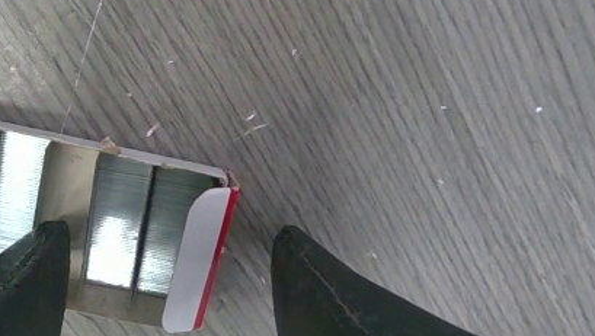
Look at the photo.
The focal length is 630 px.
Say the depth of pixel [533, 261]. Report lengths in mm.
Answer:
~166 mm.
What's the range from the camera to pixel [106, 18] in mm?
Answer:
~127 mm.
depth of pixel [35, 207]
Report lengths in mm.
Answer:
~133 mm.
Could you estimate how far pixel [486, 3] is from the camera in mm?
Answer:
~140 mm.
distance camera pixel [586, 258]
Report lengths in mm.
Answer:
~168 mm.
